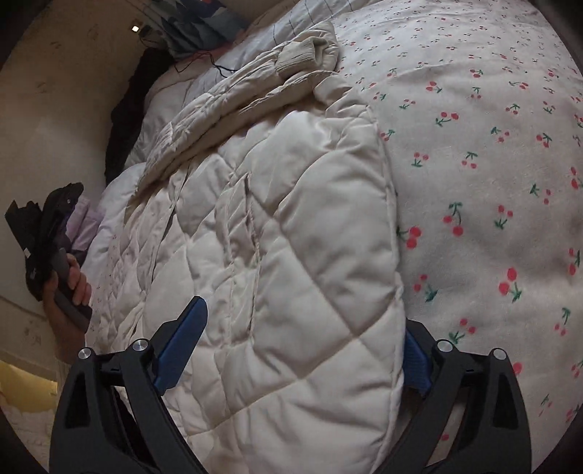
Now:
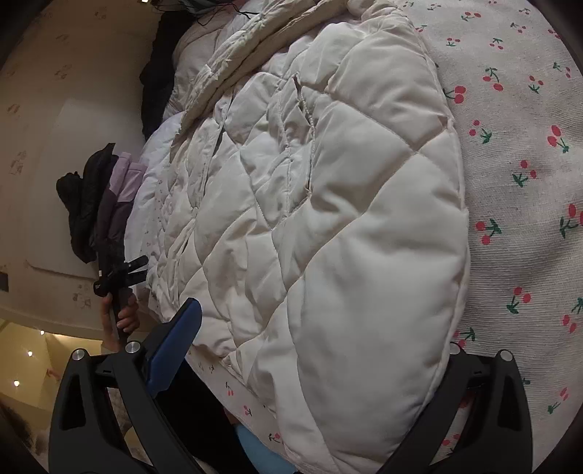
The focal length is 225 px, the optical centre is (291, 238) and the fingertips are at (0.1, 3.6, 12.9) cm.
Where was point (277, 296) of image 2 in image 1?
[222, 413]
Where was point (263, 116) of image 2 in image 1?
[212, 212]
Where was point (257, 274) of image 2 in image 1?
[202, 389]
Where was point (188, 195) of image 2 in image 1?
[137, 276]
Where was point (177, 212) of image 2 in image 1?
[126, 291]
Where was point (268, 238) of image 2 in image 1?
[210, 357]
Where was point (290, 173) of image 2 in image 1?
[232, 299]
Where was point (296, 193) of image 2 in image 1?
[237, 330]
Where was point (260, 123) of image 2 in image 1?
[208, 220]
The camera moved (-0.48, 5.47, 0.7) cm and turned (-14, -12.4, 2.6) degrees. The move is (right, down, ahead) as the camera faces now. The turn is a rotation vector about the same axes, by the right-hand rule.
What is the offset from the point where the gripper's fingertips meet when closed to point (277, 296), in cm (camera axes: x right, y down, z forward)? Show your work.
Same point in image 1: (222, 413)
Lens distortion: too large to triangulate
Depth ≈ 14.2 cm
Right of the camera = (x - centre x) * depth / focal length = (277 - 291) * 14.2 / 225 = -0.9 cm
Down from the camera = (y - centre y) * depth / focal length = (296 - 238) * 14.2 / 225 = 3.7 cm
From the fingertips = (right, down, depth) - fingertips = (-0.9, 3.7, 14.2) - (0.1, 3.6, 12.9) = (-1.0, 0.1, 1.3) cm
Between the fingers? maybe
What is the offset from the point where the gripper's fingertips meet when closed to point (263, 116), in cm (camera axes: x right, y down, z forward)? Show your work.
Same point in image 1: (212, 212)
Lens distortion: too large to triangulate
Depth ≈ 22.2 cm
Right of the camera ≈ -3.0 cm
Down from the camera ≈ -13.6 cm
From the fingertips = (right, down, depth) - fingertips = (-3.0, -13.6, 22.2) - (0.1, 3.6, 12.9) = (-3.1, -17.2, 9.3) cm
Between the fingers? no
